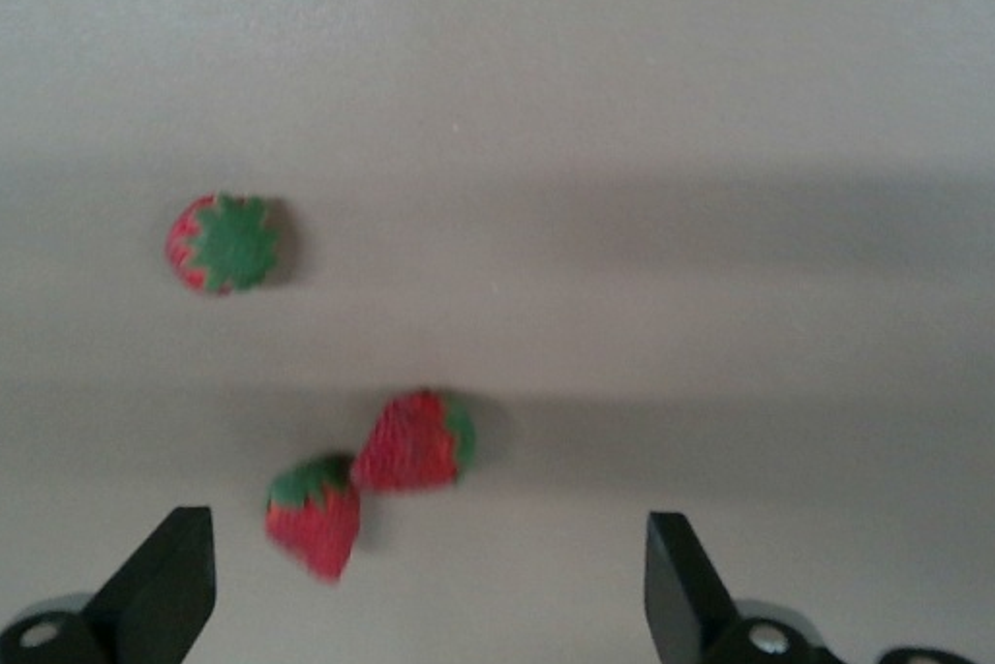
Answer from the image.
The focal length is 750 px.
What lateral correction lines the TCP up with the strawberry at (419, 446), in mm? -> left: 10
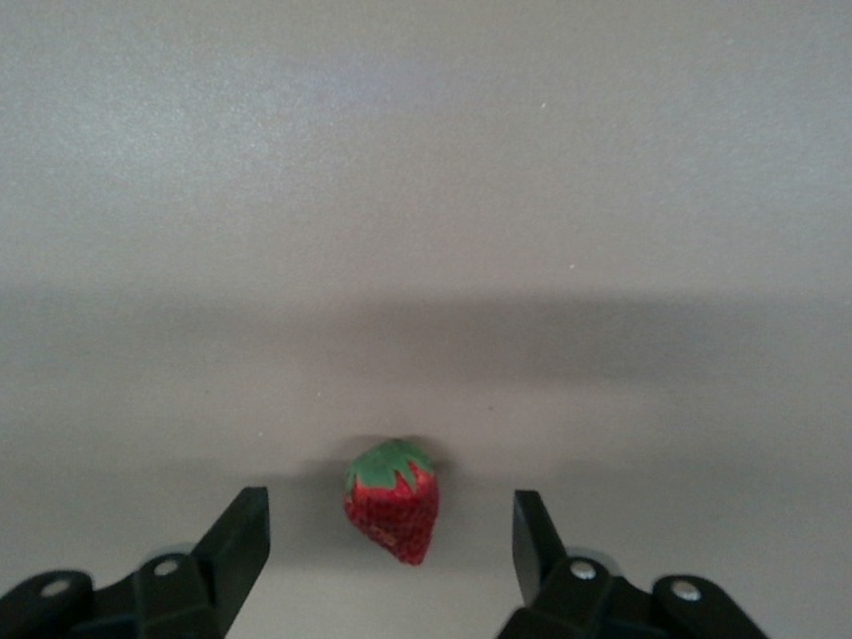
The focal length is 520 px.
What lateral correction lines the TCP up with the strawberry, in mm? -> left: 1
